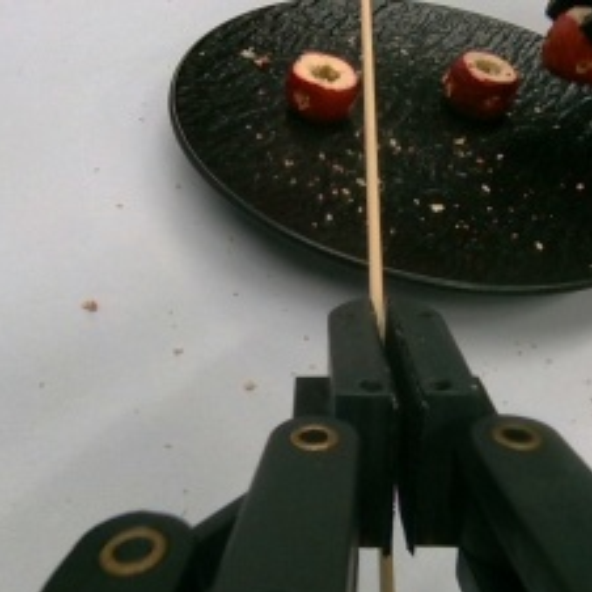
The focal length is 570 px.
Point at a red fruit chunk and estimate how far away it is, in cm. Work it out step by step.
Pixel: (320, 85)
Opposite edges: (286, 87), (357, 87)
Apparent size = 357 − 286 = 71 px
Physical size ≈ 2.8 cm
Distance from the camera = focal length × physical size / apparent size = 570 × 2.8 / 71 = 22.5 cm
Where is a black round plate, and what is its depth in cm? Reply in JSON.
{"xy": [538, 203], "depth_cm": 21.6}
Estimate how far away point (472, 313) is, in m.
0.189
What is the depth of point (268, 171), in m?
0.201
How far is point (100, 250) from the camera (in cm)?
18.8
